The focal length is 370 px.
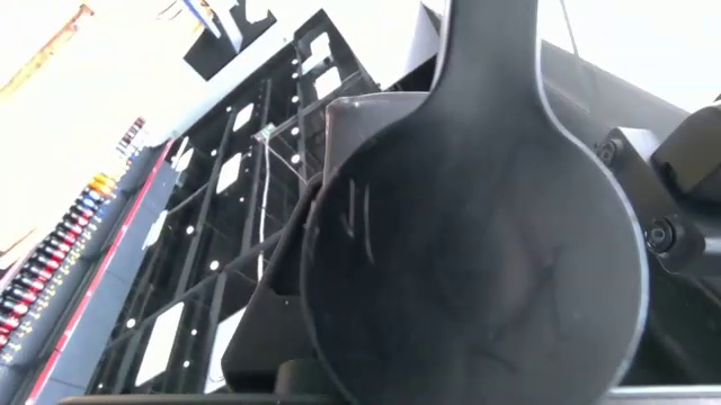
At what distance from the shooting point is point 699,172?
0.172 m

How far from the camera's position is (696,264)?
17.0cm

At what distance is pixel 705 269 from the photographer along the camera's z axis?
17.3 cm

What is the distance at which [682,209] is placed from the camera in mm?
176
